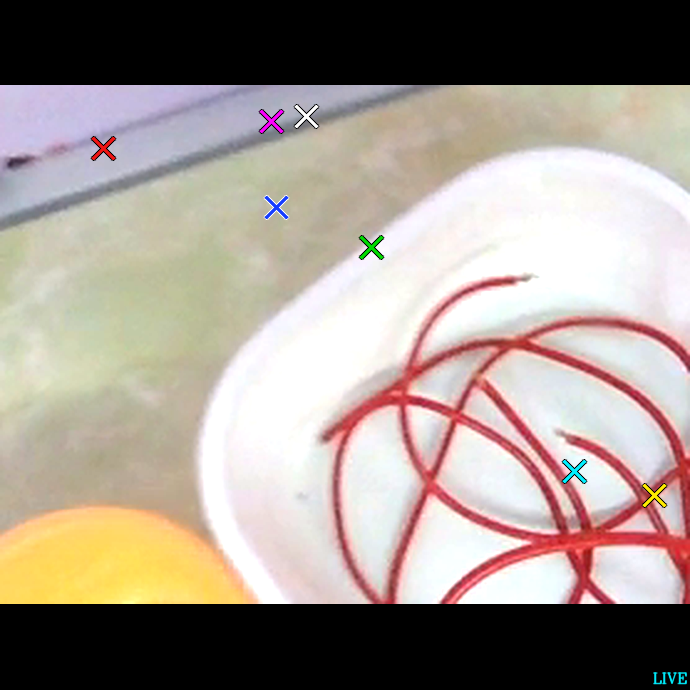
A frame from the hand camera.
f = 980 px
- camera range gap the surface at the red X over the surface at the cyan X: 9.3 cm
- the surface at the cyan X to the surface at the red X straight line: 23.2 cm
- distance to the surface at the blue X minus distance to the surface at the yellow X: 6.5 cm
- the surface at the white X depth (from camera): 39.7 cm
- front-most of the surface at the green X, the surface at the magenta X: the surface at the green X
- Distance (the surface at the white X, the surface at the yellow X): 20.2 cm
